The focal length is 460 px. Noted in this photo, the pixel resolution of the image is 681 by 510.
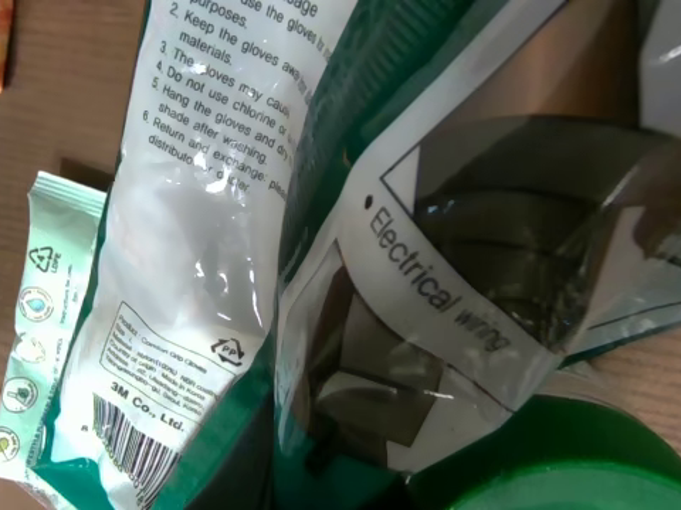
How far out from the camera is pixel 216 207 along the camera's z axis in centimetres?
13.1

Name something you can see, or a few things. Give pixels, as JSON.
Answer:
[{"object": "pale green tissue pack", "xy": [56, 326]}, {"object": "barcode", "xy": [131, 456]}]

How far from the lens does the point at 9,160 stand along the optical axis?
0.169 meters

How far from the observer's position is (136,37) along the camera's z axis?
0.156 meters

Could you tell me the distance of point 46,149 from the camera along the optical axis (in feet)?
0.548

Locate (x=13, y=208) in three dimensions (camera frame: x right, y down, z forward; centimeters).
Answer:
(-13.2, -1.9, 17.3)

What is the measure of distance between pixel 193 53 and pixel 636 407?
7.32 inches

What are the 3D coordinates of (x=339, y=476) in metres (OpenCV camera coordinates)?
(0.000, 0.030, 0.062)

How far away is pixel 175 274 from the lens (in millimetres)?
133

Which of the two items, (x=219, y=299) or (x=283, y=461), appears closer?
(x=283, y=461)

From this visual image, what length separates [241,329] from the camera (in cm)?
13.5

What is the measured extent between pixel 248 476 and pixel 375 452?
19 millimetres

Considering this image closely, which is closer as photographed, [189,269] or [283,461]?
[283,461]

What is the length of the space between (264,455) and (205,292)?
76mm

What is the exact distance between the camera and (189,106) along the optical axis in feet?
0.413

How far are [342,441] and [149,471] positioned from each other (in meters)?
0.108

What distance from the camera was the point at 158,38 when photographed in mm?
122

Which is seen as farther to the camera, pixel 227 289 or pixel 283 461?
pixel 227 289
